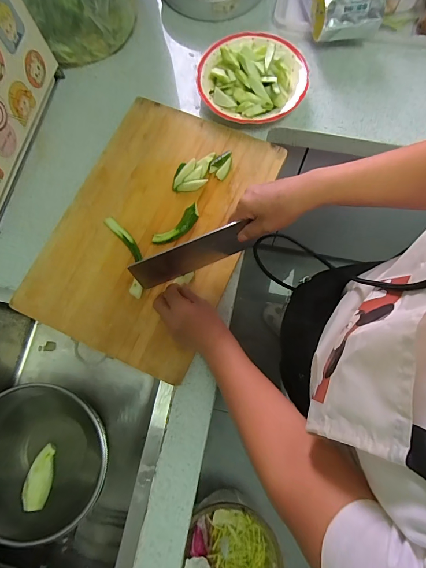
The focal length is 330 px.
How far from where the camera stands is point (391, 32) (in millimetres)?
670

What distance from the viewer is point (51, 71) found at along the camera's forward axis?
621 mm

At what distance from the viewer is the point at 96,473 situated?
1.898 ft

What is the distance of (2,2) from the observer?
0.499 metres

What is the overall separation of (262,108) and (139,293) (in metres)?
0.400

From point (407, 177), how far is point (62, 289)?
516 millimetres

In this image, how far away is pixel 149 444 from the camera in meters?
0.516

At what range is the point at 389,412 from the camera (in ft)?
0.664

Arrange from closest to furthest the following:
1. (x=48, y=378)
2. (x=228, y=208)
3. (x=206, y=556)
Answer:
1. (x=228, y=208)
2. (x=48, y=378)
3. (x=206, y=556)

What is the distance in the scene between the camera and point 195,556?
93.9 centimetres

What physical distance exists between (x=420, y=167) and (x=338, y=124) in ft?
1.098

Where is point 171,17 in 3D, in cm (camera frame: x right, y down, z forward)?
(-9.1, -59.4, 73.5)

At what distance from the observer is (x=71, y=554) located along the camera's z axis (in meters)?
0.692

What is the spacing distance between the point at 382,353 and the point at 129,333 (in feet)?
1.298

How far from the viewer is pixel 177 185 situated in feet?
1.884

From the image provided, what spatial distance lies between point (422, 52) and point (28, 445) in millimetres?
1109

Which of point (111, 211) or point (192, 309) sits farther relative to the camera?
point (111, 211)

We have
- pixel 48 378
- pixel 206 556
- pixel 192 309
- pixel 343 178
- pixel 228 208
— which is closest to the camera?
pixel 343 178

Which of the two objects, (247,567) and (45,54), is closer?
(45,54)

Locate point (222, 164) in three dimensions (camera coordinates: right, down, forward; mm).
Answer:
(16, -212, 586)

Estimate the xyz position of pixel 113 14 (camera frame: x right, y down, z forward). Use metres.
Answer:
(-0.194, -0.524, 0.643)

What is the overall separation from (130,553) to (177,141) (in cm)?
67.0

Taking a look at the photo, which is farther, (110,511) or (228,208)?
(110,511)
